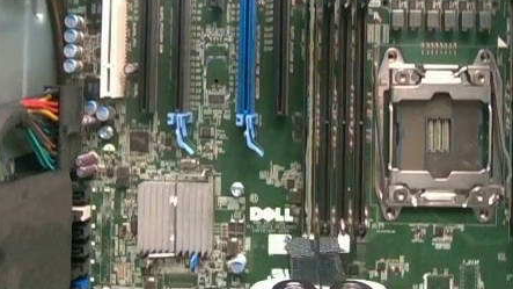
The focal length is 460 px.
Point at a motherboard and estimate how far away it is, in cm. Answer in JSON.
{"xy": [342, 73], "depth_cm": 28.2}
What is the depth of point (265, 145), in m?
0.284
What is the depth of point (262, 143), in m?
0.284
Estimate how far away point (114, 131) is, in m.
0.288
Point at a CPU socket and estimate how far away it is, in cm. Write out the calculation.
Location: (434, 146)
Edge pixels: (440, 65), (440, 207)
Size in pixels = 207 - 65 = 142 px
Real size ≈ 8.6 cm
Distance from the camera = focal length * real size / size in pixels = 460 * 8.6 / 142 = 27.9 cm
